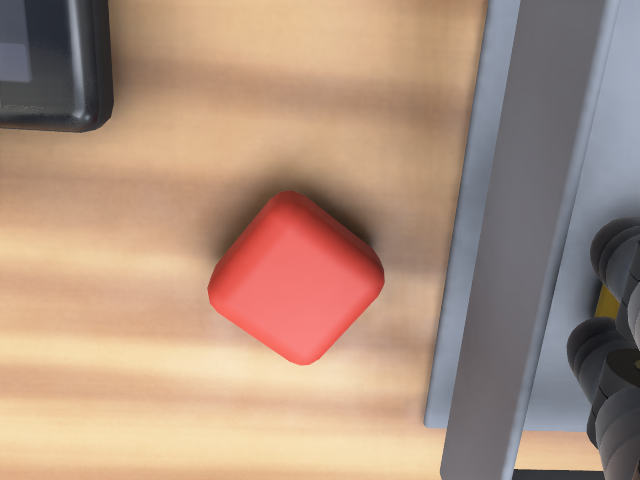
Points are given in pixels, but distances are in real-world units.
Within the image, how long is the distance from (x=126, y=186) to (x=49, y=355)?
0.07 m

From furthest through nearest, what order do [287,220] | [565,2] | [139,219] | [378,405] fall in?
[378,405], [139,219], [287,220], [565,2]

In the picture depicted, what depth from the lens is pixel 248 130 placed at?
181mm

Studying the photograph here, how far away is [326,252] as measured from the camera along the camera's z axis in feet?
0.55

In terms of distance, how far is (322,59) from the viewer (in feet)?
0.57

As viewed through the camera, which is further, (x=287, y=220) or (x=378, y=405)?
(x=378, y=405)

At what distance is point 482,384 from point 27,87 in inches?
5.87

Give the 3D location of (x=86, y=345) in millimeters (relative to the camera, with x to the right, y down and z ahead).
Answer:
(-84, 38, 204)

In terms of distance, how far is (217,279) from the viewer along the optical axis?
174 millimetres

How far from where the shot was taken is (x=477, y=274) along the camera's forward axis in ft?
0.55

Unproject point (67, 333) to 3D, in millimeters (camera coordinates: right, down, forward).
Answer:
(-90, 33, 202)

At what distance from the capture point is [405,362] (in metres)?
0.21

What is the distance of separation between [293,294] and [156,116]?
71 mm

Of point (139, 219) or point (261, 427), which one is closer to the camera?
point (139, 219)

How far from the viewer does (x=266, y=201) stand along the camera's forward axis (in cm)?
18.9

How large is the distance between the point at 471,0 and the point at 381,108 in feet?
0.14

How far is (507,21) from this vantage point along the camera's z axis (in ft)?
0.56

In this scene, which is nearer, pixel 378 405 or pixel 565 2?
pixel 565 2

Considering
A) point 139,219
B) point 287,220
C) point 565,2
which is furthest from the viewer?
point 139,219

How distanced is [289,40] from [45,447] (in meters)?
0.18

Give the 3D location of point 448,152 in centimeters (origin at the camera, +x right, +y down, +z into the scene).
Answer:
(4.2, -2.9, 18.6)

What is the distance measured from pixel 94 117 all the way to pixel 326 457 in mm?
154

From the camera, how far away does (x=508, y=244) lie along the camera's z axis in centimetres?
14.6
